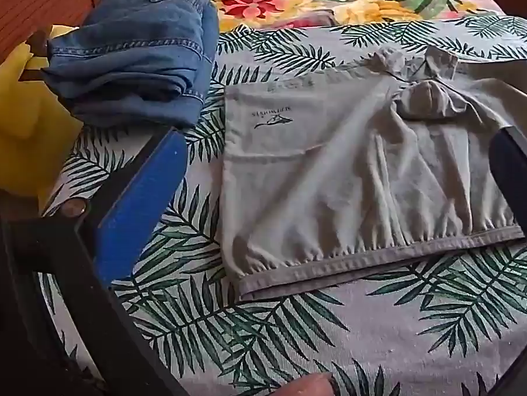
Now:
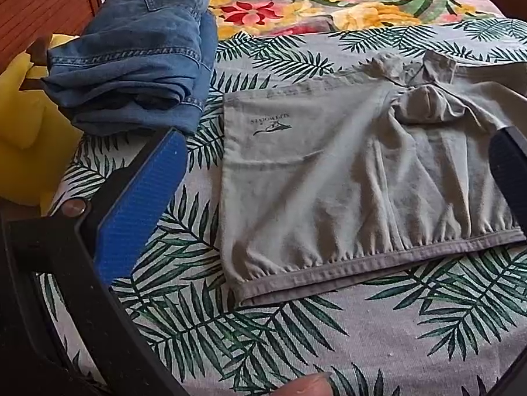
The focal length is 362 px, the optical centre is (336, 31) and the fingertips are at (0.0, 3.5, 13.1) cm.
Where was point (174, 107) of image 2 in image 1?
[175, 99]
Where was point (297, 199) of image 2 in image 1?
[298, 192]
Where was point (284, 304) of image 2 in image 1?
[285, 298]
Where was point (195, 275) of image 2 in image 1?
[195, 268]
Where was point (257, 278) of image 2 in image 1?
[258, 272]
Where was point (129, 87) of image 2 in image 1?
[130, 78]
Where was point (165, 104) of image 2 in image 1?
[166, 96]
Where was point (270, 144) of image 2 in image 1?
[271, 137]
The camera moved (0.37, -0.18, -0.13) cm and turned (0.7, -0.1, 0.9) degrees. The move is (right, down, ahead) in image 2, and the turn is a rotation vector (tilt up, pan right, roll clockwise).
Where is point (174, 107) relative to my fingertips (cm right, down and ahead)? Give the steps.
Match in image 1: (175, 99)
Lens distortion: too large to triangulate
Depth by eye ~ 33.3 cm
Right of the camera ~ -16.3 cm
Down from the camera ~ 7.6 cm
Offset = (right, down, depth) - fingertips = (-16.3, 7.6, 33.3) - (0.0, 3.5, 13.1) = (-16.3, 4.1, 20.2) cm
Between the fingers? no
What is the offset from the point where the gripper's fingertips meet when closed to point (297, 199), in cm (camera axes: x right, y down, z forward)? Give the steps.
Match in image 1: (298, 192)
Lens distortion: too large to triangulate
Depth by eye ~ 26.8 cm
Right of the camera ~ -3.2 cm
Down from the camera ~ 13.4 cm
Offset = (right, down, depth) - fingertips = (-3.2, 13.4, 26.8) - (0.0, 3.5, 13.1) = (-3.2, 9.9, 13.7) cm
Between the fingers? no
